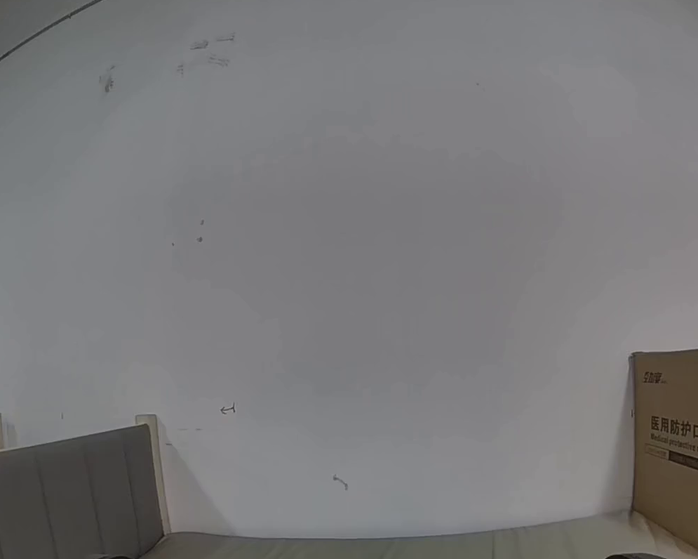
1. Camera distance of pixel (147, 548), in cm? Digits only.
86.7
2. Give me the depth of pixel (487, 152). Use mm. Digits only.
1200
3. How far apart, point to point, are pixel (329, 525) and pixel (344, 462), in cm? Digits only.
20.3
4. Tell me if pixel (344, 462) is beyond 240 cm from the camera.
No
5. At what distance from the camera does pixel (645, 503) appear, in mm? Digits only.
822
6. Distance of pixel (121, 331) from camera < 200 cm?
Yes
